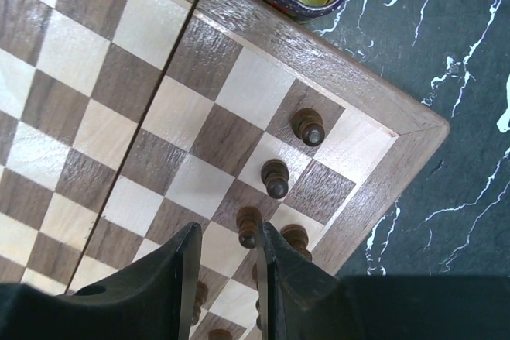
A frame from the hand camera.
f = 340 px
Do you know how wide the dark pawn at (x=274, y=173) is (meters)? 0.014 m.
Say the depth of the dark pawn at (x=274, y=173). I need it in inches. 6.5 in.
